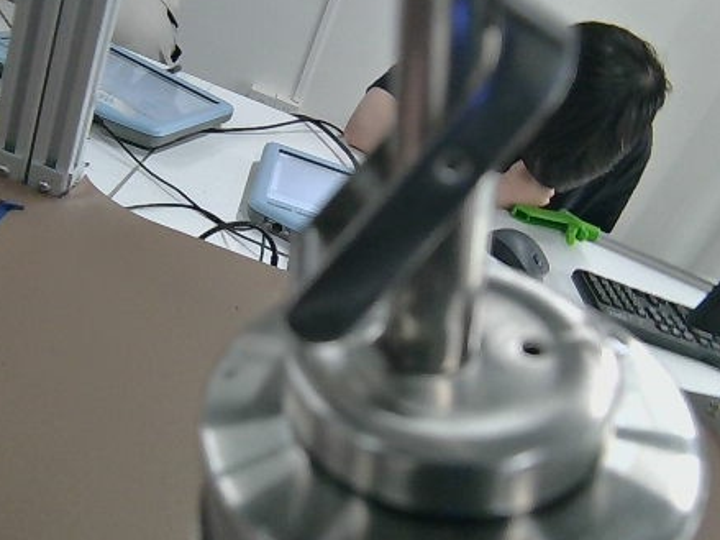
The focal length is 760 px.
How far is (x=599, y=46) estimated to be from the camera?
1118 mm

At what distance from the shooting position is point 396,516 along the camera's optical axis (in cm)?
13.0

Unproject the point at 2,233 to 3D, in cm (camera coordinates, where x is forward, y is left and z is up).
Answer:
(52.5, 25.2, 2.5)

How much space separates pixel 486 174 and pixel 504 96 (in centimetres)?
1.3

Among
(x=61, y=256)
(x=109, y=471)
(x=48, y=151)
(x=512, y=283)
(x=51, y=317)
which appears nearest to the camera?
(x=512, y=283)

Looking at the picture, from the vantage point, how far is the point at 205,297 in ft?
1.826

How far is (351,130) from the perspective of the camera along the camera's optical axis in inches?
49.39

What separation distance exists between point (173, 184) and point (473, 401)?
815mm

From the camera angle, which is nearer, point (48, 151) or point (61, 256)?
point (61, 256)

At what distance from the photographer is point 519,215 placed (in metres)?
1.290

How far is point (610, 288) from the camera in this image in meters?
1.127

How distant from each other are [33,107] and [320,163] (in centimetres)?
54.9

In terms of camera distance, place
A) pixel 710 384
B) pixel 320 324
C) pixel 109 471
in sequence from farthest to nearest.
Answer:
pixel 710 384, pixel 109 471, pixel 320 324

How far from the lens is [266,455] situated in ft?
0.459

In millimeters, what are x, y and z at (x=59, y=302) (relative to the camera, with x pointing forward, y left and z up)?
(489, 196, -21)

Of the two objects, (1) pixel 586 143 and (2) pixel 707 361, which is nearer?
(2) pixel 707 361

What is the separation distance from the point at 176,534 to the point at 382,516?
0.279 metres

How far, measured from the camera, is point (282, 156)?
1042 mm

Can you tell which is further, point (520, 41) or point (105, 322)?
point (105, 322)

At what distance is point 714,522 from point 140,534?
1.390 feet

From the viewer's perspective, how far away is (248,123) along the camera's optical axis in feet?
3.849

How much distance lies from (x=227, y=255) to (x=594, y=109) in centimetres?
72.9

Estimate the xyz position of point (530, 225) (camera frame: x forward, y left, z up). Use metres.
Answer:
(1.277, -0.284, 0.074)
